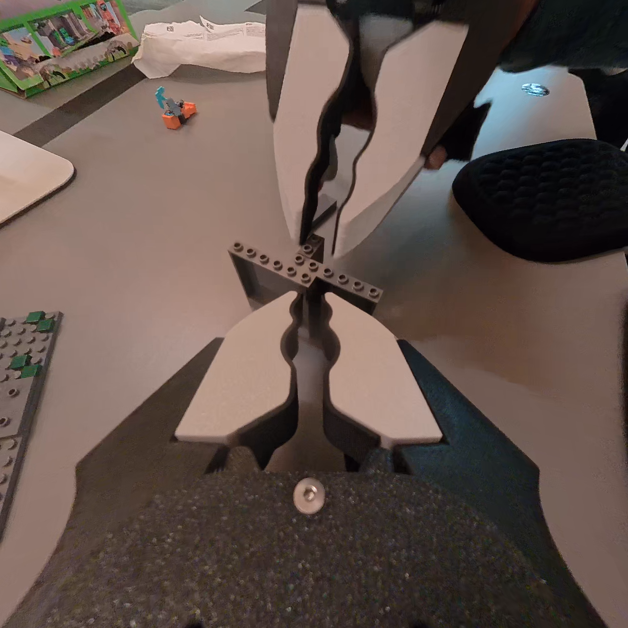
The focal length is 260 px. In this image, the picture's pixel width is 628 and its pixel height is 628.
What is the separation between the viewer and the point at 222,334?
7.10 inches

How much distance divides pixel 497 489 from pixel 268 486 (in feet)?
0.154

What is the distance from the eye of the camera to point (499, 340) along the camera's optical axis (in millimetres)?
180

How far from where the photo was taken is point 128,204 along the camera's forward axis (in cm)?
24.1

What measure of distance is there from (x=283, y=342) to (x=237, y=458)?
4.1 centimetres

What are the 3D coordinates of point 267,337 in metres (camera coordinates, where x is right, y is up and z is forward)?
(-0.017, -0.008, 0.094)

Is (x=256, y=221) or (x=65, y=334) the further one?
(x=256, y=221)

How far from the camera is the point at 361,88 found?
13.5cm

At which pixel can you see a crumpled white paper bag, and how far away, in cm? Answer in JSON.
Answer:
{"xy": [203, 44], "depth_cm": 33.8}

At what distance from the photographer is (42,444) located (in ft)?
0.479

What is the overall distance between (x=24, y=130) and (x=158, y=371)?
356 millimetres

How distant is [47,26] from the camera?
32.0 cm

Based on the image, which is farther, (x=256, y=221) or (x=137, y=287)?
(x=256, y=221)

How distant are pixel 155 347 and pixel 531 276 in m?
0.283

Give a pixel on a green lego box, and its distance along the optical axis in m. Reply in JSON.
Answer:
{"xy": [61, 44], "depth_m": 0.334}

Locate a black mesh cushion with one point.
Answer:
(543, 197)

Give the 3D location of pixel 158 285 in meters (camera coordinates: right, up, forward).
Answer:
(-0.117, 0.022, 0.199)

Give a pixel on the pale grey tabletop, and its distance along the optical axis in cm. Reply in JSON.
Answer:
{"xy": [170, 220], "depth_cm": 23.1}

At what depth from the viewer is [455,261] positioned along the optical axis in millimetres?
213

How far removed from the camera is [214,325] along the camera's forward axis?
183mm

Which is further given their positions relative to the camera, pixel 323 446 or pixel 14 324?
pixel 14 324
